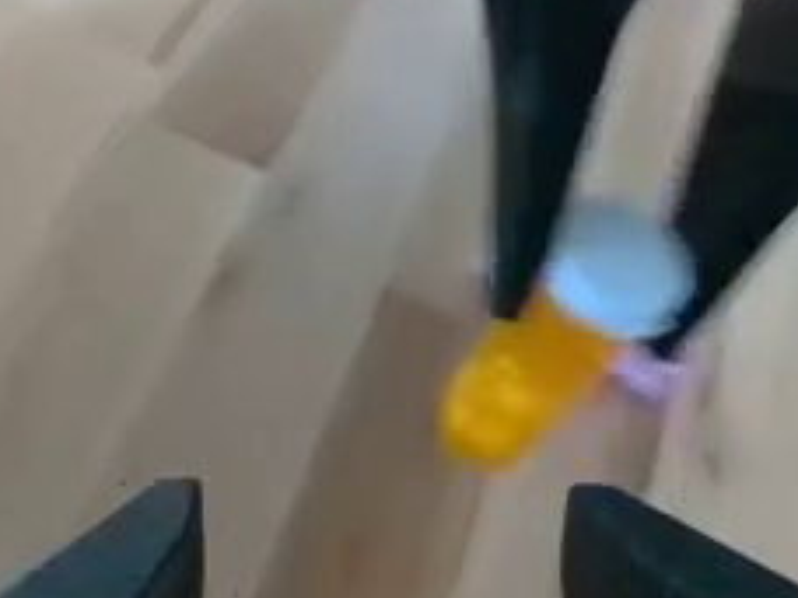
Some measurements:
will need to grip the white cap seen at x=617, y=278, how wide is it
A: 0.5 inches B: 1.0 inches C: 0.2 inches D: 2.1 inches
B: 1.0 inches
